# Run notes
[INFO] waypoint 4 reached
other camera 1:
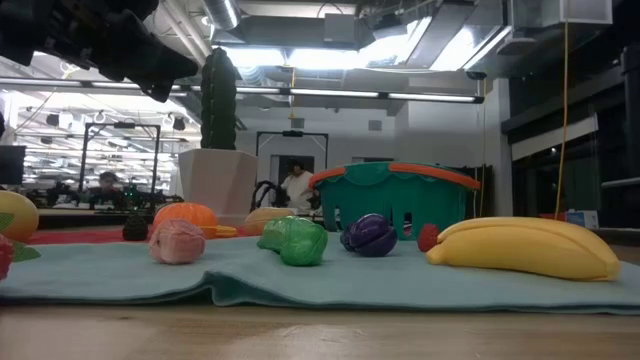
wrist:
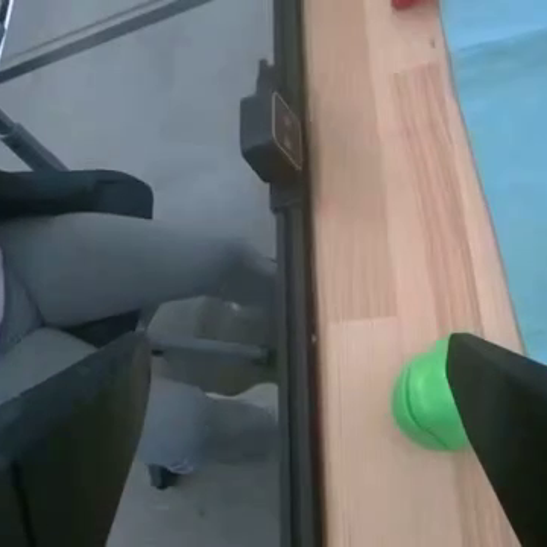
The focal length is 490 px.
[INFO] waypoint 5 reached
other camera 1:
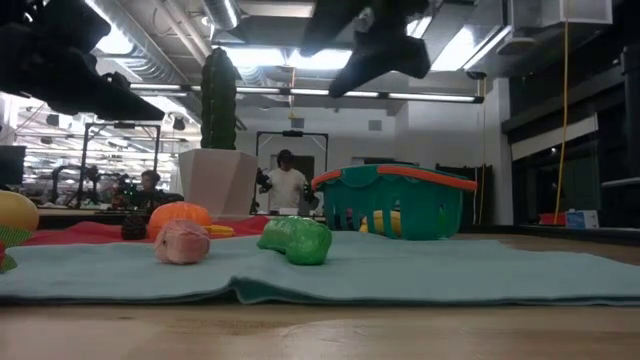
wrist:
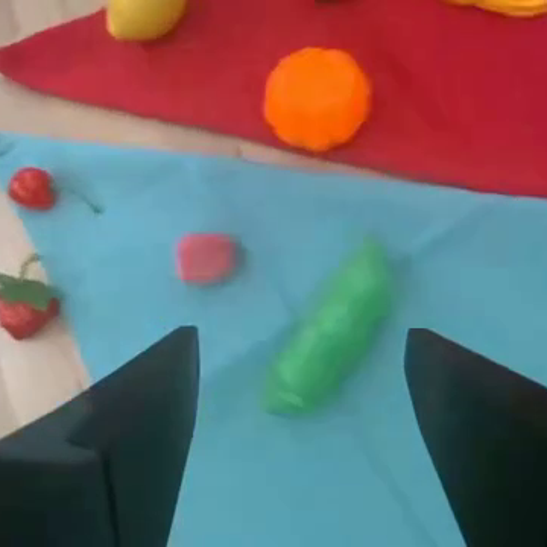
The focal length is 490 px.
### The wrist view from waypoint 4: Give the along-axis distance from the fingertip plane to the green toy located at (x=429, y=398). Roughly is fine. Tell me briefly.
Around 10 centimeters to go.

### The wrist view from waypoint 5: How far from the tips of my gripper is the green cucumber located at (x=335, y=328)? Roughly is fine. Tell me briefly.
approx 11 centimeters

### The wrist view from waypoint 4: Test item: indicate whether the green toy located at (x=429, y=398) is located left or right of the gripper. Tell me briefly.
right

